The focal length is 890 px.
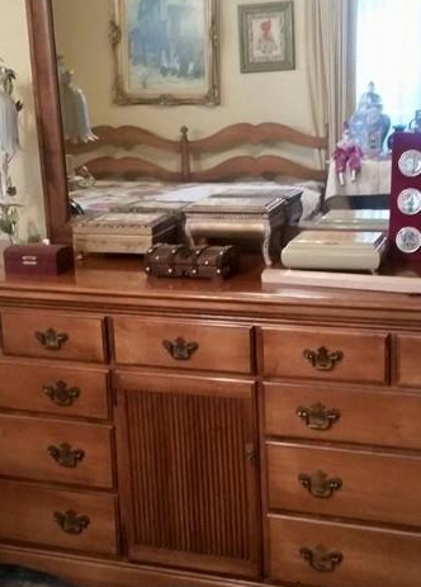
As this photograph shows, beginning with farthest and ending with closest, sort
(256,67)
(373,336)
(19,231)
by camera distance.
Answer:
(19,231), (256,67), (373,336)

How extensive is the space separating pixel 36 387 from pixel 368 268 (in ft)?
3.03

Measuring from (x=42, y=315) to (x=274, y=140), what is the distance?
0.78m

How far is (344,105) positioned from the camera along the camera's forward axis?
2.34 m

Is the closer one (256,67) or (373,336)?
(373,336)

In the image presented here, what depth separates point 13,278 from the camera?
2348 millimetres

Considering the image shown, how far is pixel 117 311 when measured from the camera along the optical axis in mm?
2212

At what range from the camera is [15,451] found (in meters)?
2.41

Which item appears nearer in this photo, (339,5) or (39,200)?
(339,5)

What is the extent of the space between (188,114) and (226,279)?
558mm

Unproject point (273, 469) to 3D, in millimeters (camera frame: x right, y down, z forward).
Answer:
(153, 430, 2173)

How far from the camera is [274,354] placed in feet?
6.88

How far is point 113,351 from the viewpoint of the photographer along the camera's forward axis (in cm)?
225

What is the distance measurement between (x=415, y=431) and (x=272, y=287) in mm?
469

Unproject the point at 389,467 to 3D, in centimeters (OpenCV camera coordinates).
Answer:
(42, 40, 206)

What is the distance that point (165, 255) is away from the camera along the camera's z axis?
7.42 feet

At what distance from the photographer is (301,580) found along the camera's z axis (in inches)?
87.2

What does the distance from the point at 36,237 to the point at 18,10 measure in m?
0.69

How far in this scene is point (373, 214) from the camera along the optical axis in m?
2.35

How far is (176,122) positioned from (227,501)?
1.05 meters

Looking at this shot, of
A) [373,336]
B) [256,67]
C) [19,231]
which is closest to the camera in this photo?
[373,336]

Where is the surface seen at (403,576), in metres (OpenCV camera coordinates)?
(0.46, 0.67, 2.11)

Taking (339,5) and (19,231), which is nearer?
(339,5)
